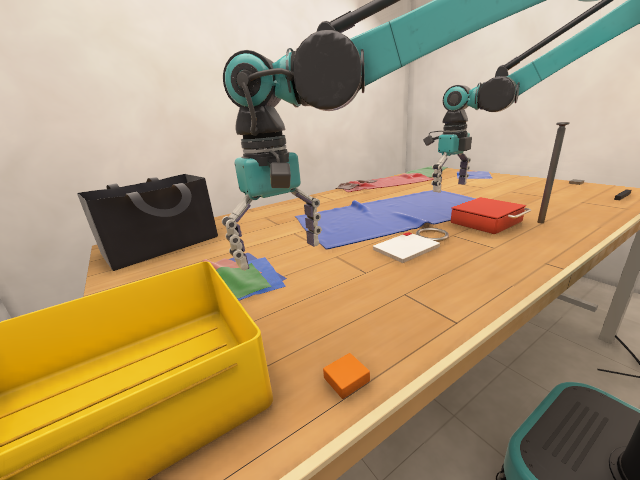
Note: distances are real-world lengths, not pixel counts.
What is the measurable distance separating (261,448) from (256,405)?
0.051m

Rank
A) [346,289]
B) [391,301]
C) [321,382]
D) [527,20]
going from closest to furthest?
[321,382] < [391,301] < [346,289] < [527,20]

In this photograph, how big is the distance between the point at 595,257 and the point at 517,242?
178 mm

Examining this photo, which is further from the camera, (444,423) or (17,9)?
(17,9)

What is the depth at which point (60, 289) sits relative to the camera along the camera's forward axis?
1.708 meters

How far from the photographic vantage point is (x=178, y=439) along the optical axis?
0.361 metres

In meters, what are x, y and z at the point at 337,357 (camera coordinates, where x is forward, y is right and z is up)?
(0.514, 0.030, -0.203)

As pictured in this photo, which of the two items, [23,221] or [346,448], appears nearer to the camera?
[346,448]

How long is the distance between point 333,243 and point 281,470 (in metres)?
0.667

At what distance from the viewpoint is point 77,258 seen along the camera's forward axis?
5.612 ft

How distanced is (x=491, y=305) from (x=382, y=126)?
2.380m

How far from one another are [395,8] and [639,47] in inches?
63.80

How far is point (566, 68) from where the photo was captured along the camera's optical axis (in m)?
1.782

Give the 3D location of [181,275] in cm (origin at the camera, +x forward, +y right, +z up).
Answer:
(59.0, -27.5, -7.1)

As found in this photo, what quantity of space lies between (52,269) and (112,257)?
117.3 cm

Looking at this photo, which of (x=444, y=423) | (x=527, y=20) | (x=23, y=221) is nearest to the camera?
(x=444, y=423)

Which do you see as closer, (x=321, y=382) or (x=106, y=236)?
(x=321, y=382)

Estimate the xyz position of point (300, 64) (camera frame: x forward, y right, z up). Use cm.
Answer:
(34.5, -2.3, 20.4)

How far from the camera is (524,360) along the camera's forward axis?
139.3 cm

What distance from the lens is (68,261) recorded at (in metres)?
1.691

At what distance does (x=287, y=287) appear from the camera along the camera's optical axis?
0.739 metres

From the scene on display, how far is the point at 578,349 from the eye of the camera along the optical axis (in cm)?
143.0

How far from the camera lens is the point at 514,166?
7.096 ft
